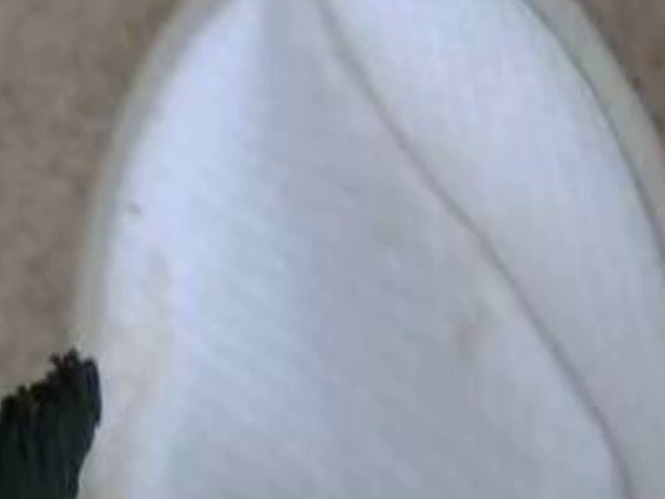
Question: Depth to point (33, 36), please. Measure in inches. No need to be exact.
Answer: 8 in.

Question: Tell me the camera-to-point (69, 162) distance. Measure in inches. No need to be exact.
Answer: 7 in.

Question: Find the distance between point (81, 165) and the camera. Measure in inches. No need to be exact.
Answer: 7 in.

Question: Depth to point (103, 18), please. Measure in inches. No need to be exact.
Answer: 8 in.

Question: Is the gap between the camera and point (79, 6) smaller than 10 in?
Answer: Yep.

